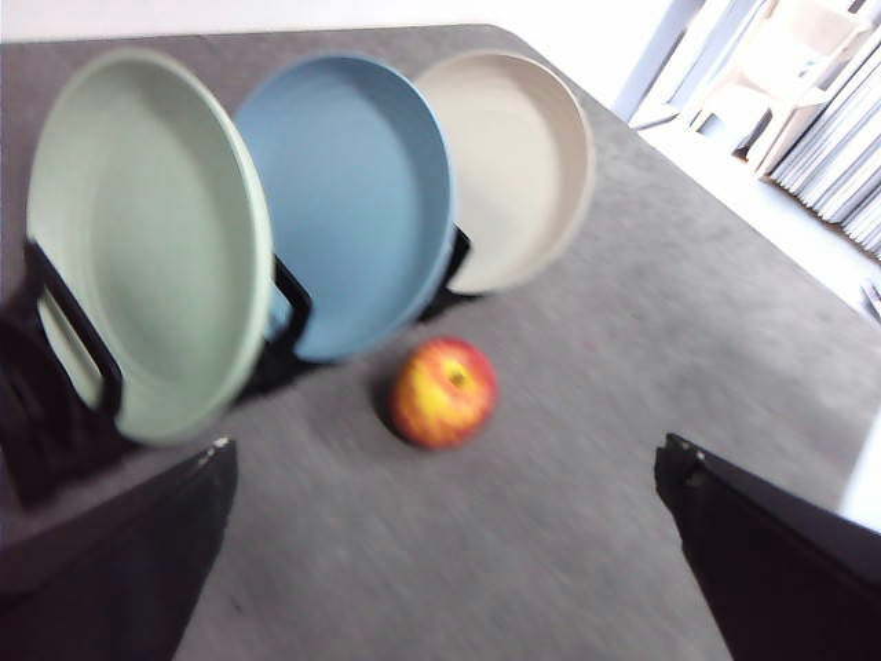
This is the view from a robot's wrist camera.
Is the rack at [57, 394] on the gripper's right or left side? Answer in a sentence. For alignment with the rack at [57, 394], the direction of travel is left.
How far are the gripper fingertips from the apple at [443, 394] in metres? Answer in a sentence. The gap from the gripper tips to the apple at [443, 394] is around 0.277 m.
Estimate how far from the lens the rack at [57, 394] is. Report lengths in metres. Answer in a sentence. The z-distance from the camera to the rack at [57, 394] is 0.357 m.
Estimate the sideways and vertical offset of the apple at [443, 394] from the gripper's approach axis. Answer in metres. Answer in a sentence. The gripper should go 0.004 m to the left and 0.110 m down.
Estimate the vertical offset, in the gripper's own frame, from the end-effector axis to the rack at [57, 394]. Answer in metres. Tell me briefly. You'd move 0.087 m down.
